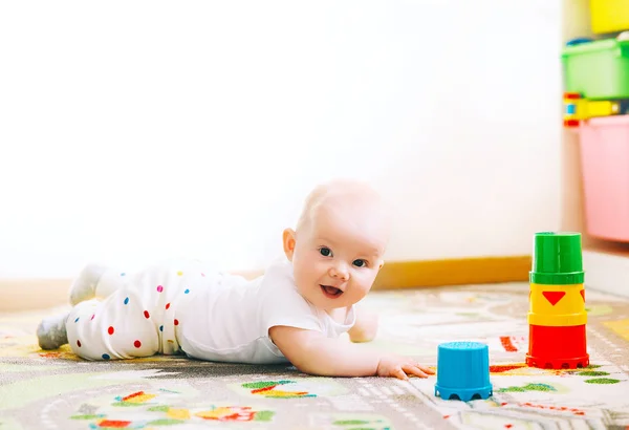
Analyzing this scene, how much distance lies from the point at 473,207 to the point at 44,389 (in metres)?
1.36

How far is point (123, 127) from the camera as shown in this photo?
201 centimetres

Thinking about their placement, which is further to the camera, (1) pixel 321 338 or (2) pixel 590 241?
(2) pixel 590 241

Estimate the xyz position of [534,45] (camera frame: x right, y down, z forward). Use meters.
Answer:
(0.54, -0.42, 2.30)

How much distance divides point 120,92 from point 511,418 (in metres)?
1.27

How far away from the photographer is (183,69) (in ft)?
6.69

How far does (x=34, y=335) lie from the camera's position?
163 cm

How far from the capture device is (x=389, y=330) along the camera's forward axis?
1643 millimetres

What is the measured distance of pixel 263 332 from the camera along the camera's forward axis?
1294 mm

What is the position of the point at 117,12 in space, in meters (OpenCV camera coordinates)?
(-0.42, -0.43, 1.99)

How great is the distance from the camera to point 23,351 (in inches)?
57.6

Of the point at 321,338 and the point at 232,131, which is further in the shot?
the point at 232,131

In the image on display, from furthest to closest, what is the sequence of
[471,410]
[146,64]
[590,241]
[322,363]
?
[590,241], [146,64], [322,363], [471,410]

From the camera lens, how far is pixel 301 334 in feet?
4.08

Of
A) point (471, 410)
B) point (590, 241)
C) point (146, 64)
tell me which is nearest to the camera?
point (471, 410)

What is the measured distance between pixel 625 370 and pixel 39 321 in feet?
3.54

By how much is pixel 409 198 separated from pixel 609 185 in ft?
1.53

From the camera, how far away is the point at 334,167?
7.09 ft

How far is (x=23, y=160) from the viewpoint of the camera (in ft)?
6.41

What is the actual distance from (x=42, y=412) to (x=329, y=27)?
1307 millimetres

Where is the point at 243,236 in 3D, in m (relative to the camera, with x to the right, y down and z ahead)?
(-0.16, 0.05, 2.12)

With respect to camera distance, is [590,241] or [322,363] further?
[590,241]

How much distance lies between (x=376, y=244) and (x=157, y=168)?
3.05 feet
